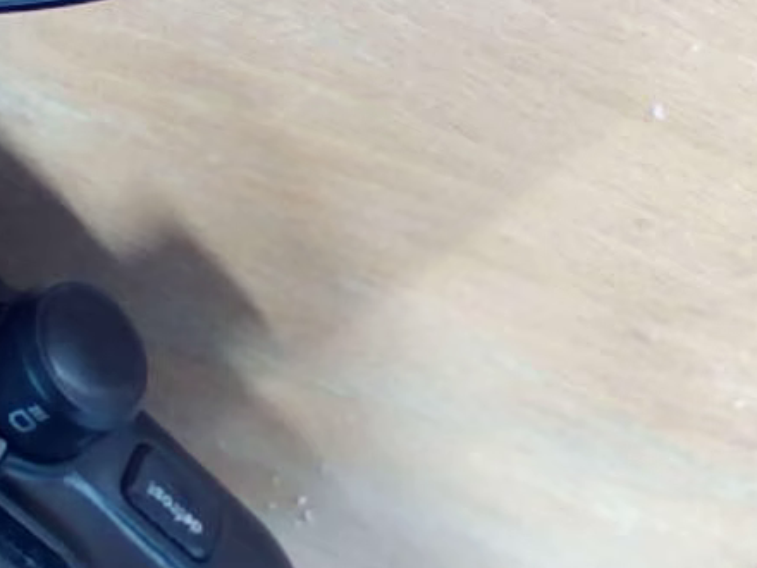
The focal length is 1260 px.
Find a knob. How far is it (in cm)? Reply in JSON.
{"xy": [50, 345], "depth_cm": 27.3}
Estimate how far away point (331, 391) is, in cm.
34.5
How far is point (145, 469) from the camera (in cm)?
30.5
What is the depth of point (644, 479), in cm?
33.6
